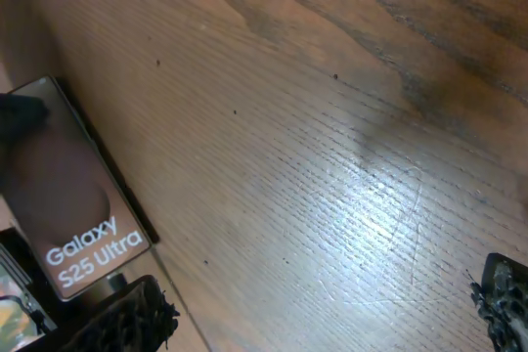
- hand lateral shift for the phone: Left 179 millimetres
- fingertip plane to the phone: 132 millimetres
